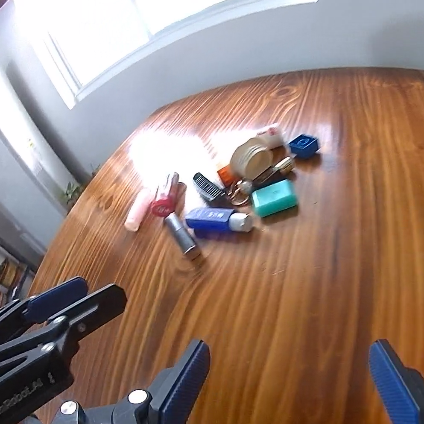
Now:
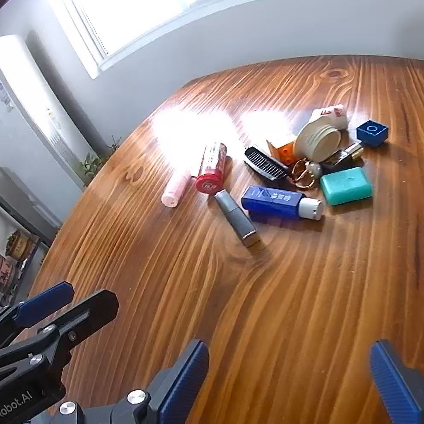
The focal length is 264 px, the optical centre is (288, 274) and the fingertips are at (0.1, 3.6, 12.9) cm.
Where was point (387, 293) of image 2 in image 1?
[305, 290]
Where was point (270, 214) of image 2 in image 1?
[209, 230]
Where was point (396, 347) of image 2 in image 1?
[311, 338]
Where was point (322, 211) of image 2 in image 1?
[251, 223]
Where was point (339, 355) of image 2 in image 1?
[261, 346]
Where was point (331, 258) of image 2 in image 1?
[257, 263]
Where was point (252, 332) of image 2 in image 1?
[192, 332]
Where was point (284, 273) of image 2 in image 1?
[217, 280]
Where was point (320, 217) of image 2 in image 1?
[249, 228]
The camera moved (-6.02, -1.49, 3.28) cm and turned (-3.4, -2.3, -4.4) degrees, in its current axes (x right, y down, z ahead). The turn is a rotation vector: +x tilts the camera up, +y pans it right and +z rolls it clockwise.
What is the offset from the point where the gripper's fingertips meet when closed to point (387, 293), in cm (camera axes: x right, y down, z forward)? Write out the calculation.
In image 1: (305, 290)
Lens distortion: too large to triangulate
Depth ≈ 21.5 cm
Right of the camera ≈ 8.5 cm
Down from the camera ≈ 1.7 cm
From the fingertips = (right, down, depth) - fingertips = (8.5, 1.7, 21.5) - (0.1, 3.6, 12.9) = (8.4, -1.9, 8.6) cm
Between the fingers? no
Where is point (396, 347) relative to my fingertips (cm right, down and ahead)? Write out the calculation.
In image 1: (311, 338)
Lens distortion: too large to triangulate
Depth ≈ 19.3 cm
Right of the camera ≈ 8.7 cm
Down from the camera ≈ 5.9 cm
From the fingertips = (right, down, depth) - fingertips = (8.7, 5.9, 19.3) - (0.1, 3.6, 12.9) = (8.6, 2.3, 6.4) cm
Between the fingers? no
